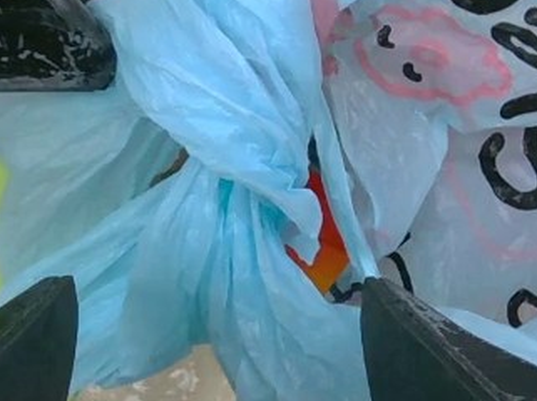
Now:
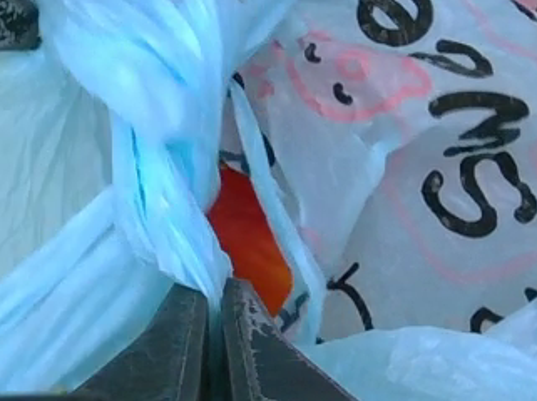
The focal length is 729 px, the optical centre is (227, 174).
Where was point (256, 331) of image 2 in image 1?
on the gripper
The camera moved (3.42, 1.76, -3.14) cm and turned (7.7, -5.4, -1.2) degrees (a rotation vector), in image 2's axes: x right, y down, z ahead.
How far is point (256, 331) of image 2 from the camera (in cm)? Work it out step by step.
Match in image 1: it moves with the camera, so can't triangulate
Depth by eye ~ 11.0 cm
